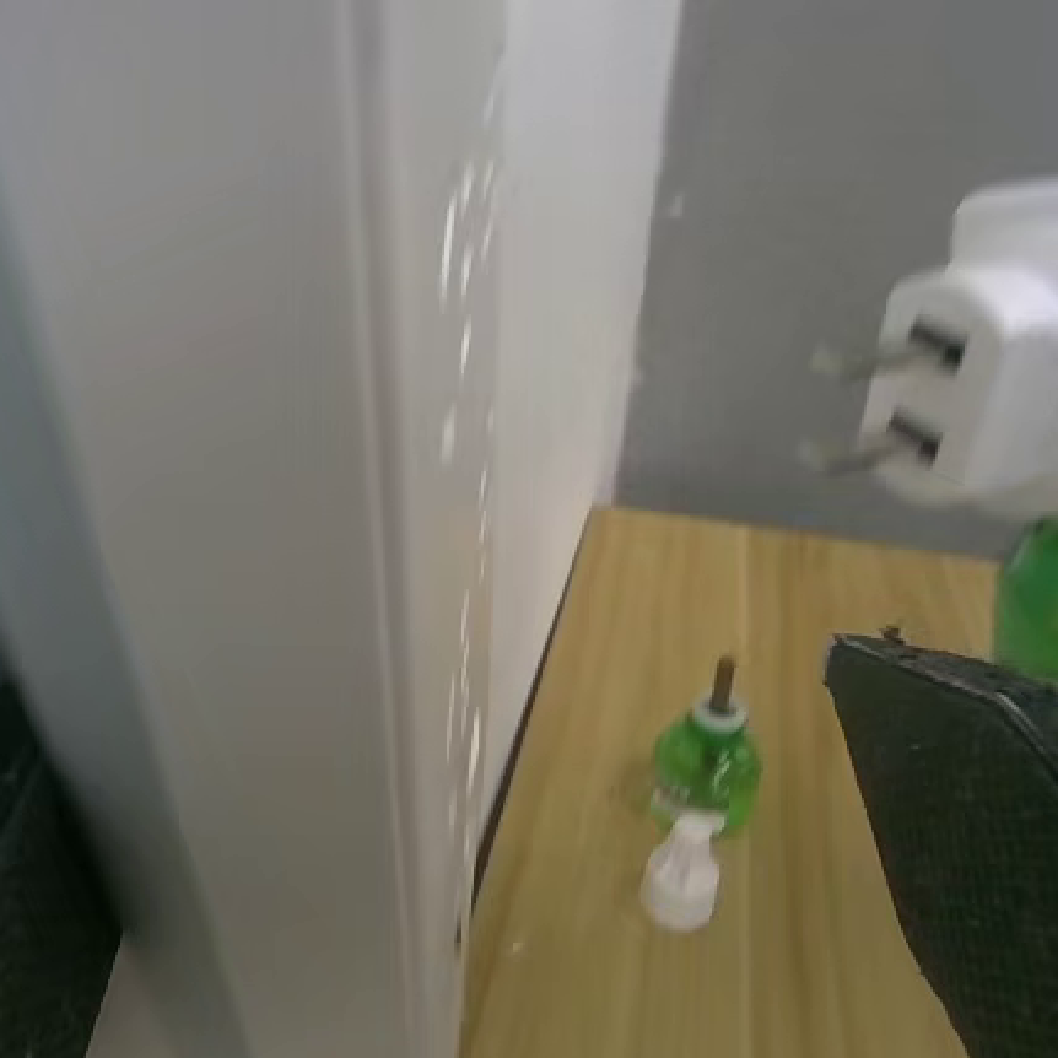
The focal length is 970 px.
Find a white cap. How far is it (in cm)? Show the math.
Location: (678, 889)
Opposite edges: (676, 929), (685, 812)
Apparent span = √((685 - 676)² + (929 - 812)²) = 117 px
True span ≈ 3.6 cm
Depth = focal length × true span / apparent span = 970 × 3.6 / 117 = 29.8 cm
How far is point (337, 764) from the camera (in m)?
0.070
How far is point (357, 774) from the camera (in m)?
0.070
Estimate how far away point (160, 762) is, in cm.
7.0
